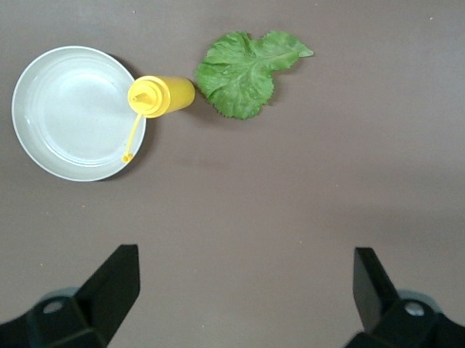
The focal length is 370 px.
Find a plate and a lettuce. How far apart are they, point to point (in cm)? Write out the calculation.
Plate: pixel (64, 115), depth ≈ 55.2 cm
Lettuce: pixel (243, 73), depth ≈ 53.3 cm
Gap across the image ≈ 28.0 cm
Depth gap = 55.2 − 53.3 = 1.9 cm
Total distance = √(gap across the image² + depth gap²) = √(28.0² + 1.9²) = 28.1 cm
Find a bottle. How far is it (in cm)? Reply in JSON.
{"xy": [162, 93], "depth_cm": 40.8}
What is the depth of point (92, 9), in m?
0.54
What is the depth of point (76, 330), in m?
0.10
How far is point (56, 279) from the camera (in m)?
0.59
